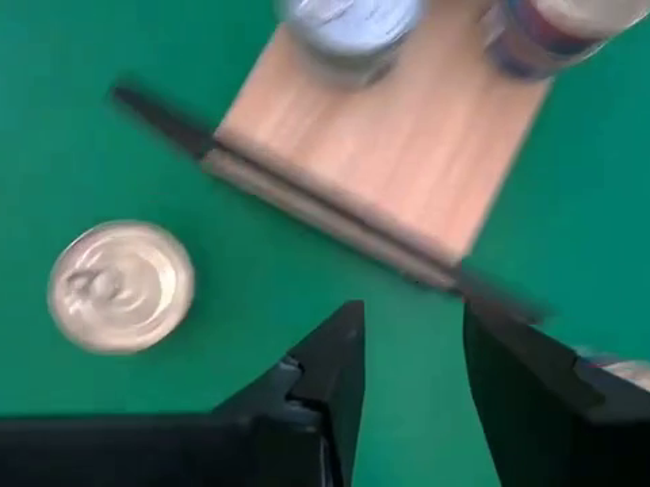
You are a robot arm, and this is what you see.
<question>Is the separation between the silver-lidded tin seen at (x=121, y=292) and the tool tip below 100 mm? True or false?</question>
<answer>False</answer>
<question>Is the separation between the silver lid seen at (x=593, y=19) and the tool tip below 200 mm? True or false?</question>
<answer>False</answer>
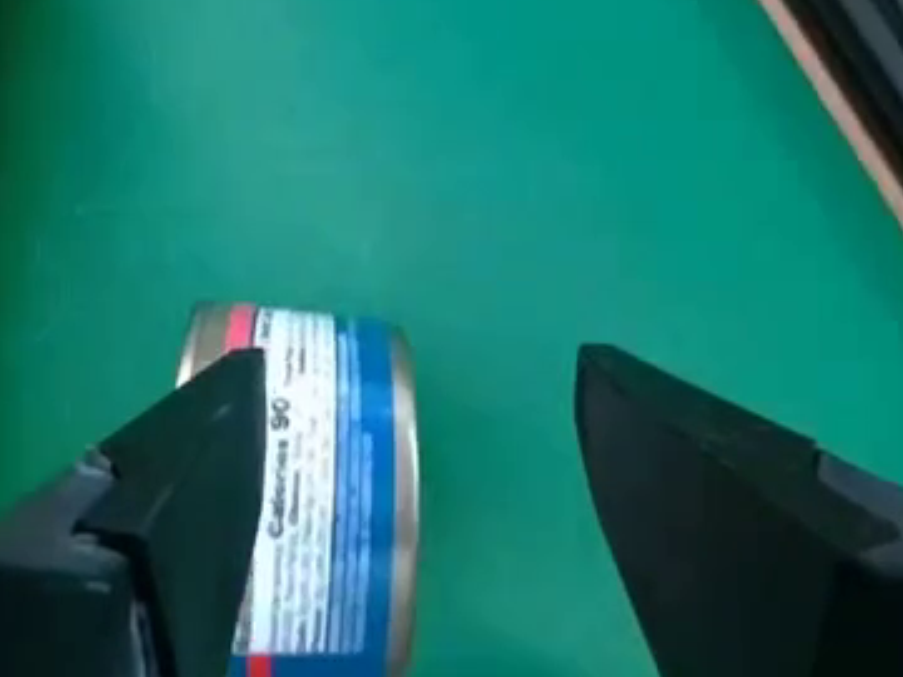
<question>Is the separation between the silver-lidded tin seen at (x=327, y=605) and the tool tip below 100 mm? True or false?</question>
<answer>True</answer>
